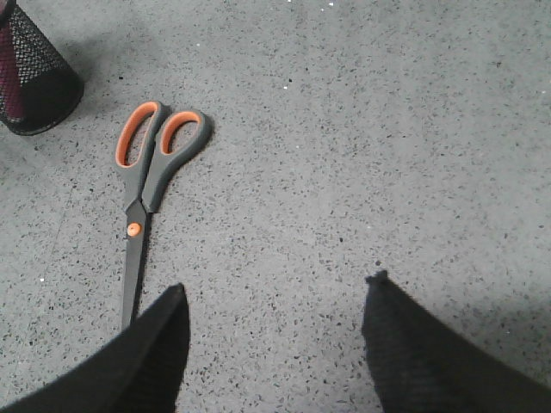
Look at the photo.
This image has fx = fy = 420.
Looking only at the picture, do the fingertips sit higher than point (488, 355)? yes
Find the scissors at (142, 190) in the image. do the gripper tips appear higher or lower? lower
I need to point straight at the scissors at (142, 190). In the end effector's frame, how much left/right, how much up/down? left by 10.2cm; down by 3.7cm
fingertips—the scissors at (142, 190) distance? 23.4cm
